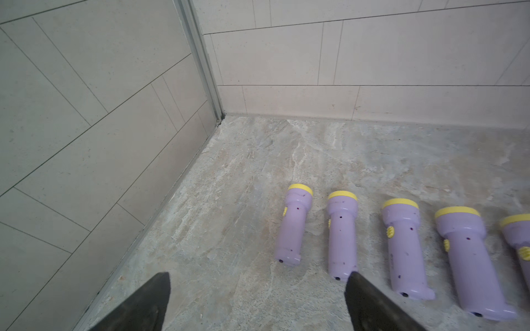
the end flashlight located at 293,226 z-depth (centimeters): 28.0
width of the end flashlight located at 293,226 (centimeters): 3.6
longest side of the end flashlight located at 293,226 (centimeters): 11.8
